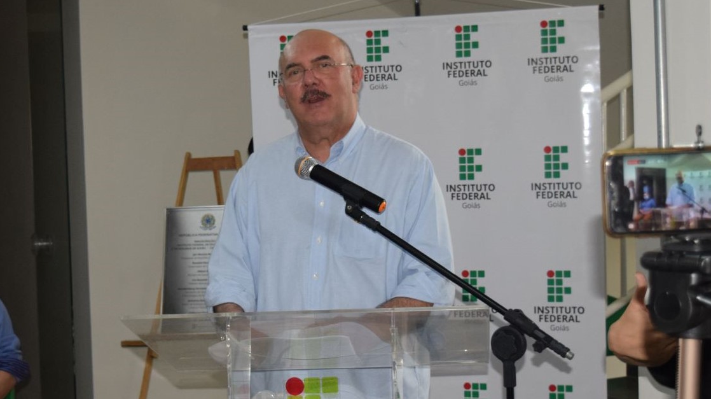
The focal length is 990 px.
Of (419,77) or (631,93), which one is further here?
(631,93)

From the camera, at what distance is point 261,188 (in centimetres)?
294

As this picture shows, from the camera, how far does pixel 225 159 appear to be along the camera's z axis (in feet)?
17.0

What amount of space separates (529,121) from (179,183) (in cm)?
262

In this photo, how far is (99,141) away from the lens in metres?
5.52

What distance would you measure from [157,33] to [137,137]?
24.4 inches

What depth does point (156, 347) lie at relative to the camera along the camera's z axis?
2042mm

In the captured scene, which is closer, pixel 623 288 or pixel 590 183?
pixel 590 183

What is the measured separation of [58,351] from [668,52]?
13.8 feet

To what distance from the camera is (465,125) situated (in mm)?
3738

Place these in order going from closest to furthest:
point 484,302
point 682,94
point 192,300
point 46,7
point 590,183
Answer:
point 484,302 → point 682,94 → point 590,183 → point 192,300 → point 46,7

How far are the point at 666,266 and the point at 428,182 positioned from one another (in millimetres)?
1829

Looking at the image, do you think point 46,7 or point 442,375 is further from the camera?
point 46,7

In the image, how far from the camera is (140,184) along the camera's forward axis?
5.63 m

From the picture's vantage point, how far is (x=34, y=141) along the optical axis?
20.0 ft

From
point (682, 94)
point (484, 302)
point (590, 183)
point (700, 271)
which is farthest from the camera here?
point (590, 183)

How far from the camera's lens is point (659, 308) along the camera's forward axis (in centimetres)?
105

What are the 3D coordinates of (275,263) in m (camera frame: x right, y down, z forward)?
(-0.23, 0.18, 2.85)

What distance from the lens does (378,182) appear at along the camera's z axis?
9.63 feet

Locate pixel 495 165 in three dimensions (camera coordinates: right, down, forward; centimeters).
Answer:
(53, -13, 372)

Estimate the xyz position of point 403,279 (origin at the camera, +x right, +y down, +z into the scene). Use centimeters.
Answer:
(13, 22, 271)

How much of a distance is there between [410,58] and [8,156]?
380 centimetres

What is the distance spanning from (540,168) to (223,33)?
2.81 meters
